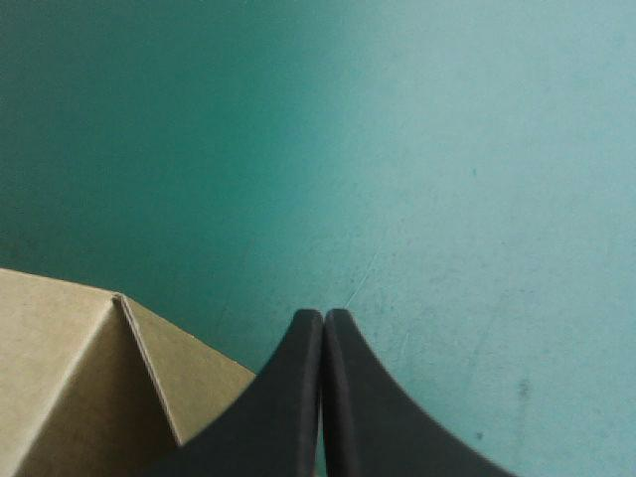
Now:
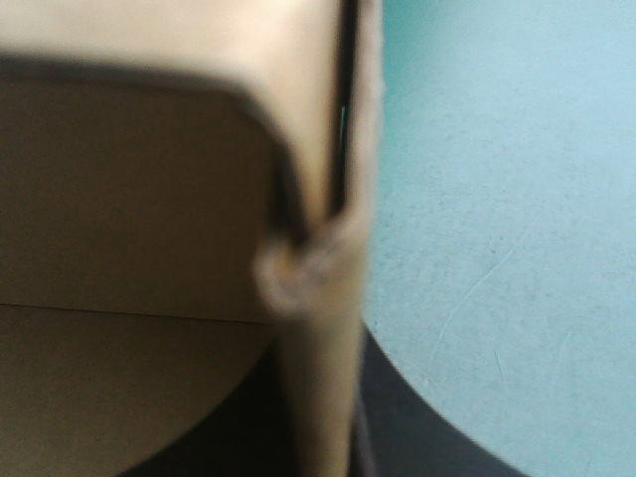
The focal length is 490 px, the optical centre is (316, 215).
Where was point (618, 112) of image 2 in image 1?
[445, 132]
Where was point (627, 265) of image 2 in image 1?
[449, 274]
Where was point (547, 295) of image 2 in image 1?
[394, 313]
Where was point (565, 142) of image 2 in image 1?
[404, 172]
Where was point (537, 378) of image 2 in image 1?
hidden
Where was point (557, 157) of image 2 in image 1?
[398, 188]
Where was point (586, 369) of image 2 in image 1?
[421, 364]
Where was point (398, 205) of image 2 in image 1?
[285, 263]
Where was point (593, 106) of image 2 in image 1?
[425, 131]
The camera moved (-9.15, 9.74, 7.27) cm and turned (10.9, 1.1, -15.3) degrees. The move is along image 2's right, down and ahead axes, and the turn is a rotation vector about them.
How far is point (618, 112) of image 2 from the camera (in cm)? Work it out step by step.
Same point in image 1: (445, 132)
Lens distortion: small
With the camera's turn undone = (445, 132) rotated by (-10.9, -1.1, 15.3) degrees = (439, 260)
Shift in x = 439 - 618 = -179 px
Pixels from centre = 439 - 316 = 123 px
Depth = (focal length * move right - pixels from centre * move ahead) / shift = (490 * (-9.15) - 123 * 7.27) / (-179) = (-4483.5 - 894.21) / (-179) = -5377.71 / (-179) = 30.0 cm
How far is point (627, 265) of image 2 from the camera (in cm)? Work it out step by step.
Same point in image 1: (449, 274)
Lens distortion: small
With the camera's turn undone = (449, 274) rotated by (-10.9, -1.1, 15.3) degrees = (411, 404)
Shift in x = 411 - 627 = -216 px
Pixels from centre = 411 - 316 = 95 px
Depth = (focal length * move right - pixels from centre * move ahead) / shift = (490 * (-9.15) - 95 * 7.27) / (-216) = (-4483.5 - 690.65) / (-216) = -5174.15 / (-216) = 24.0 cm
